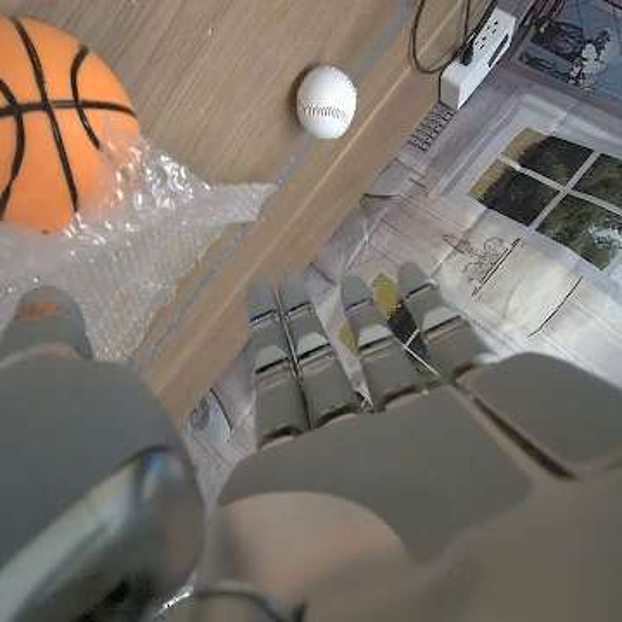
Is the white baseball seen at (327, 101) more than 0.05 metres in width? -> yes
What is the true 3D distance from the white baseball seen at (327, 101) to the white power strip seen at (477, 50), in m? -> 0.420
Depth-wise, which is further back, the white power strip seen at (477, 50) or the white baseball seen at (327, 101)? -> white power strip
